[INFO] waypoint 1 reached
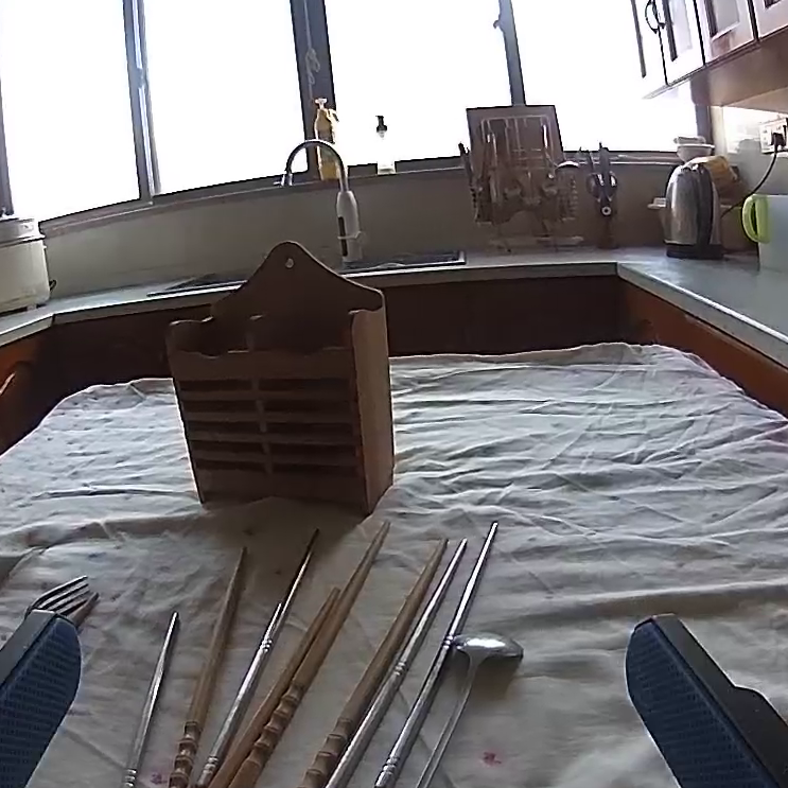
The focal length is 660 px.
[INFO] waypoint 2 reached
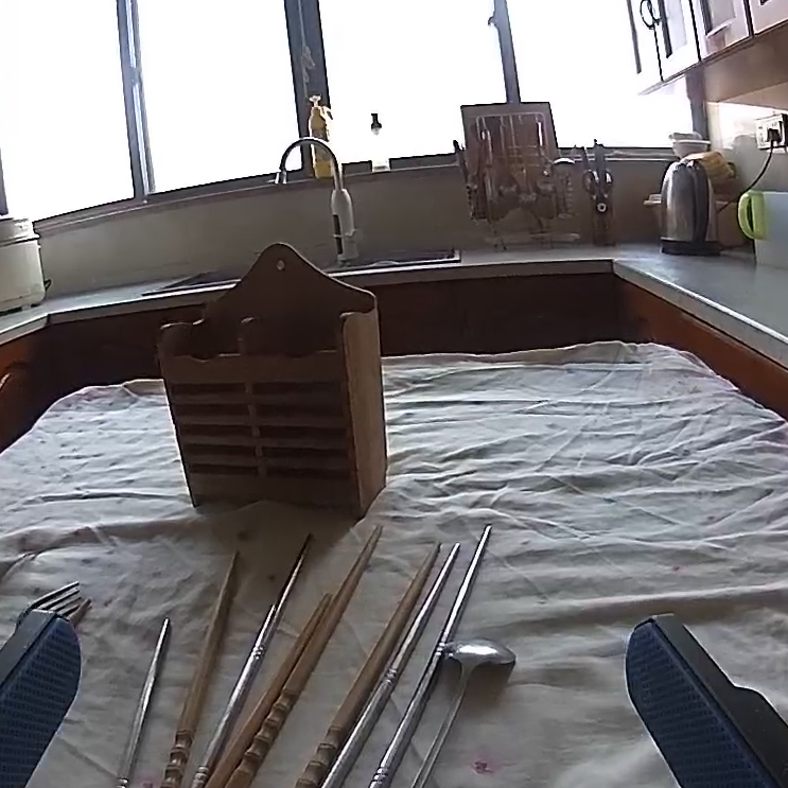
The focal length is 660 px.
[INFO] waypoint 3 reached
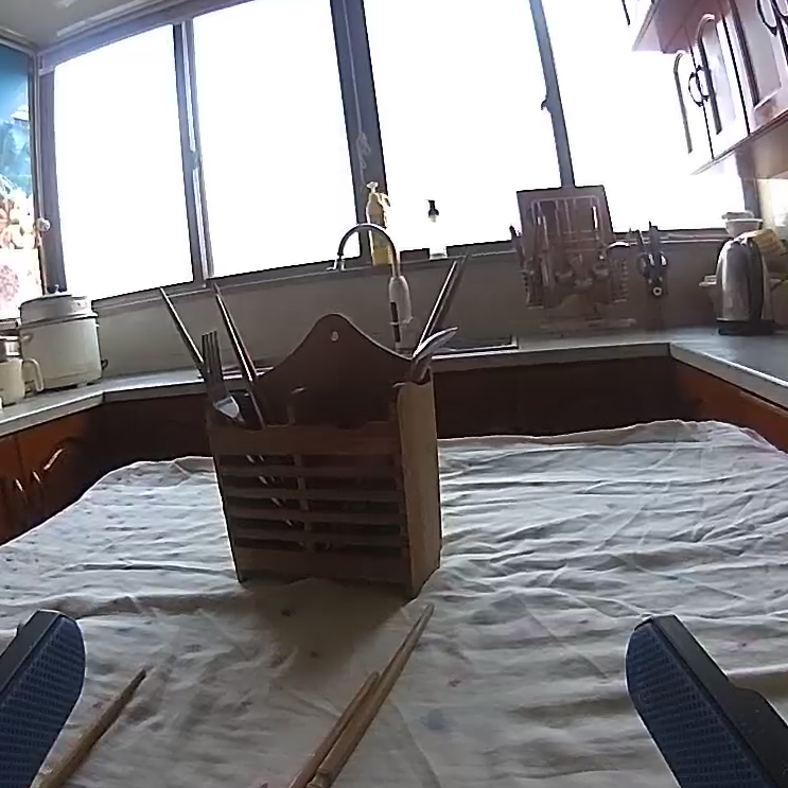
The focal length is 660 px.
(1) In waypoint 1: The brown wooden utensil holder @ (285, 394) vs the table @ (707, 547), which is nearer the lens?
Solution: The table is closest.
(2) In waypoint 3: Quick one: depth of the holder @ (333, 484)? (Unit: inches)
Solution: The camera is 16.8 inches from the holder @ (333, 484).
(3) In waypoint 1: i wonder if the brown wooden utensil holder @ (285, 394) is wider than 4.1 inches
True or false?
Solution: true
